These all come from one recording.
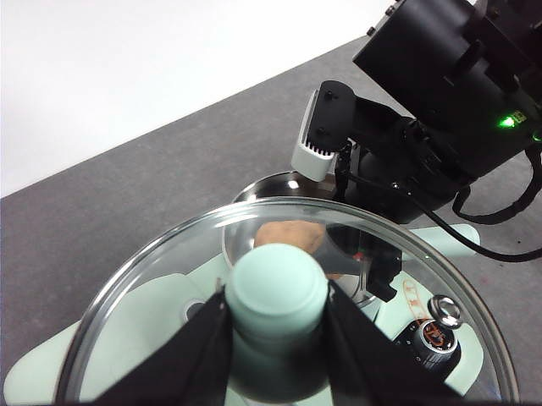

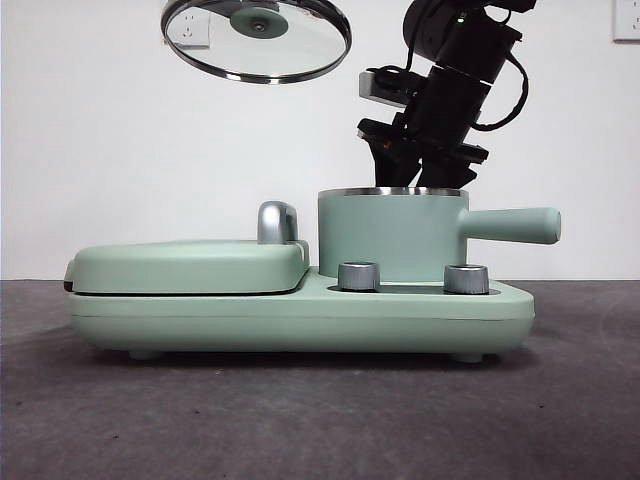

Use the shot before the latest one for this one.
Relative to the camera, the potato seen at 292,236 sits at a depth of 0.195m.
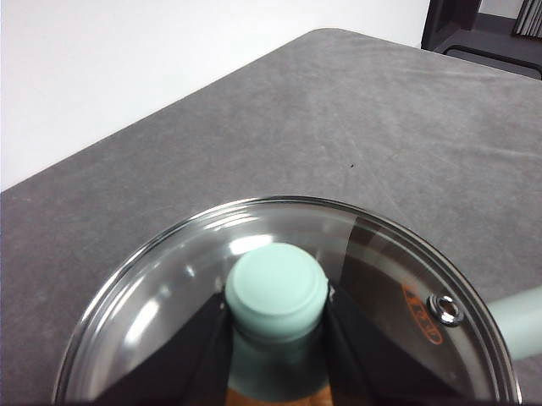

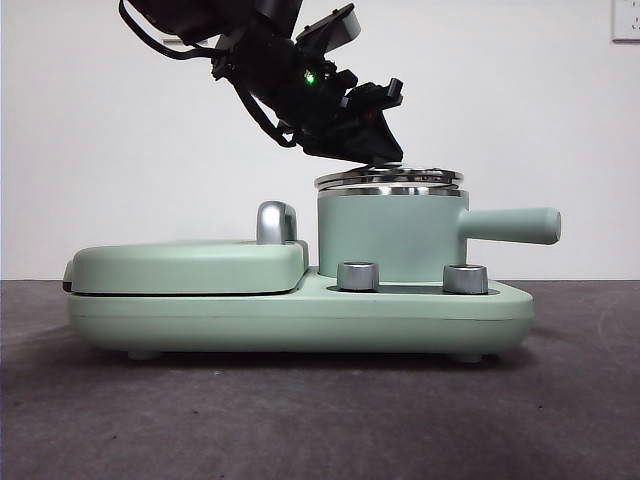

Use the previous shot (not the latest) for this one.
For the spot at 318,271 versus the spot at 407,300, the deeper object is the spot at 407,300.
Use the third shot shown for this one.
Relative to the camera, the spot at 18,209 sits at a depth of 0.414m.
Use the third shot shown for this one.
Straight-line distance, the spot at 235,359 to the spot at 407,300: 0.085m.
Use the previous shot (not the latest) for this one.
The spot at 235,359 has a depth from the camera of 0.110m.
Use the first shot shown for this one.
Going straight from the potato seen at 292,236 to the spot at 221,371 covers 0.103m.
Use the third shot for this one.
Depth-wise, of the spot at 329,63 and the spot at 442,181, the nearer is the spot at 442,181.
